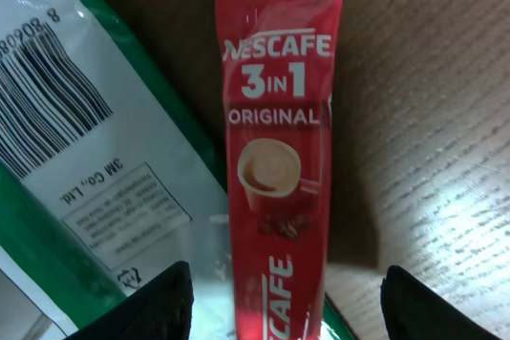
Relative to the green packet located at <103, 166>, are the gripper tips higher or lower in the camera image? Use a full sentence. The gripper tips are lower in the camera image.
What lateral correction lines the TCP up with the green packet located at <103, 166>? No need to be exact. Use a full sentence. The lateral move that lines the hand up with the green packet located at <103, 166> is 5 cm left.
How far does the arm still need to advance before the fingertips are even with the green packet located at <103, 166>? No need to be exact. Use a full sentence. Depth-wise, along the approach, the green packet located at <103, 166> lies in front of the fingers by 1 cm.
